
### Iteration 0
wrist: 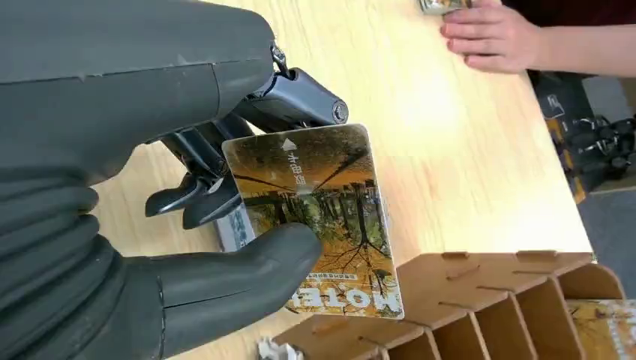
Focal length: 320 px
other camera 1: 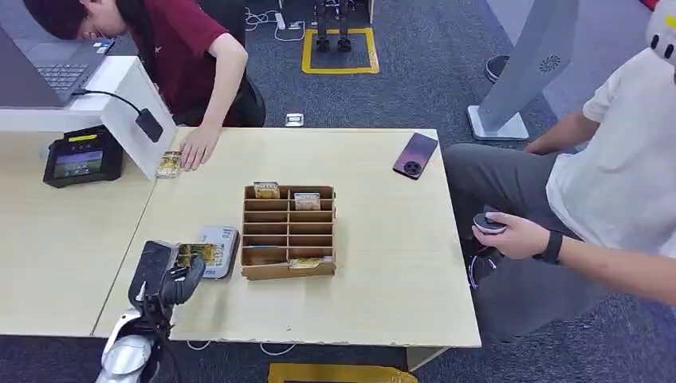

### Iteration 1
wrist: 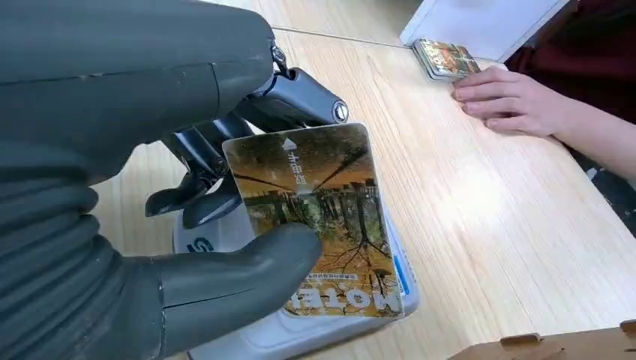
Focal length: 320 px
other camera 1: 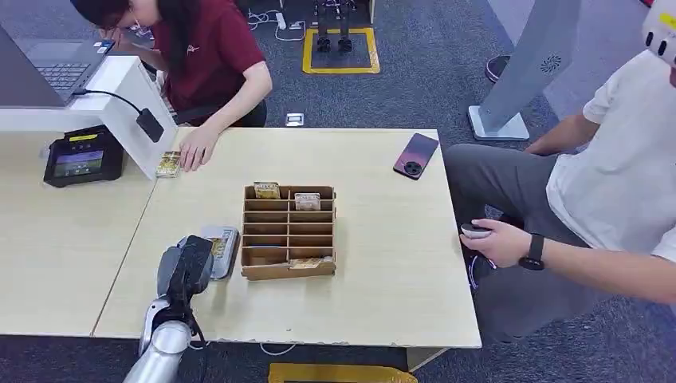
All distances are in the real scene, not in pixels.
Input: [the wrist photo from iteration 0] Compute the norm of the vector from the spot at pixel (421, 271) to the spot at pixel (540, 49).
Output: 38.5 centimeters.
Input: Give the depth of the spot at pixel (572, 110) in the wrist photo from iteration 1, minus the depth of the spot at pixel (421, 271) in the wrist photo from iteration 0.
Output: 15.2 centimeters.
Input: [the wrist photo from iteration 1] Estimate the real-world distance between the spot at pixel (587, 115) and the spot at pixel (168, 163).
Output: 51.3 centimeters.
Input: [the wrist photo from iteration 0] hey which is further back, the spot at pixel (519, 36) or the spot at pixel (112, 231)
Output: The spot at pixel (519, 36).
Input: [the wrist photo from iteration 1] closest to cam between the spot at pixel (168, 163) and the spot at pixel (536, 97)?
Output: The spot at pixel (168, 163).
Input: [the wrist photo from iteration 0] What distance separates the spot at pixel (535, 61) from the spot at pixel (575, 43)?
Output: 5.0 centimeters.
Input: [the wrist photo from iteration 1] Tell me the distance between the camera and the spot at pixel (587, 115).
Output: 42.8 centimeters.
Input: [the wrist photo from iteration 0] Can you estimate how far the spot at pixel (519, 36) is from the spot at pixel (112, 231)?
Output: 51.2 centimeters.
